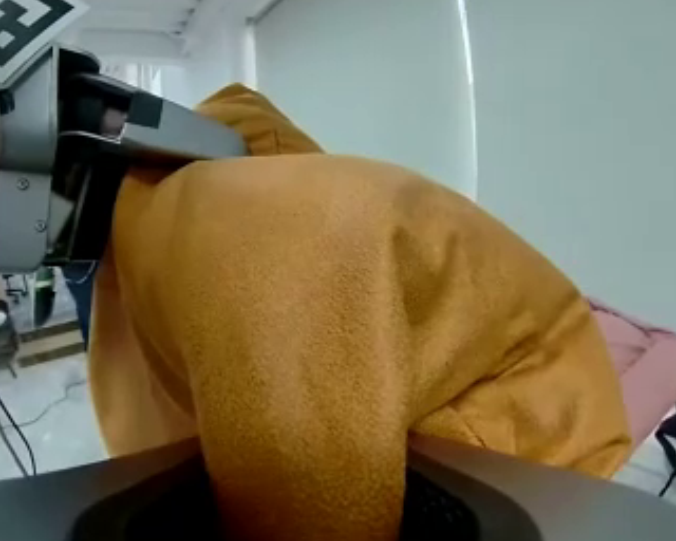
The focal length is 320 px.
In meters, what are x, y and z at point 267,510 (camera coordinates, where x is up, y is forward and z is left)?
(-0.058, 0.065, 0.016)

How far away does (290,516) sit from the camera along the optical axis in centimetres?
6.4

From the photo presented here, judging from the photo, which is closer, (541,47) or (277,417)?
(277,417)

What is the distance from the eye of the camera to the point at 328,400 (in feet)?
0.230

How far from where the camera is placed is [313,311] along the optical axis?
3.05 inches

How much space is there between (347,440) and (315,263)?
1.70 inches

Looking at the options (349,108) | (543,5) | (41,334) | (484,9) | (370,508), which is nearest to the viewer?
(370,508)

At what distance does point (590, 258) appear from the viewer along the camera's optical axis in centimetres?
96.7

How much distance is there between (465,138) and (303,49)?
1.269m

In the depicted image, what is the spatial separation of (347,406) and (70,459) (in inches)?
75.00

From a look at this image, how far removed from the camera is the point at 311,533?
6.3cm

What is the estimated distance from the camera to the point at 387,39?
1366mm

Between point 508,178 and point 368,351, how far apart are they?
1.293 meters

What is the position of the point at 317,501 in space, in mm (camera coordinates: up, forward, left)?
(-53, 64, 4)

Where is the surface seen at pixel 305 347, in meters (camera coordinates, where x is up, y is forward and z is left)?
(-0.019, 0.075, 0.008)

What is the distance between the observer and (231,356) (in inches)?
2.93

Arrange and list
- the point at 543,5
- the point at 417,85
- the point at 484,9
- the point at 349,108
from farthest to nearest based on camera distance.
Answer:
1. the point at 349,108
2. the point at 417,85
3. the point at 484,9
4. the point at 543,5

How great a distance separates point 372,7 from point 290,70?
0.750 m

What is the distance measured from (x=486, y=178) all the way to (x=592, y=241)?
46.0cm

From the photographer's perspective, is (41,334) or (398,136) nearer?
(398,136)

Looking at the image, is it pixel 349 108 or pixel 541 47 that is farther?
pixel 349 108

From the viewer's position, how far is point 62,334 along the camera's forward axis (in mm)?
2112

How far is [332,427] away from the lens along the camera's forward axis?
0.068m
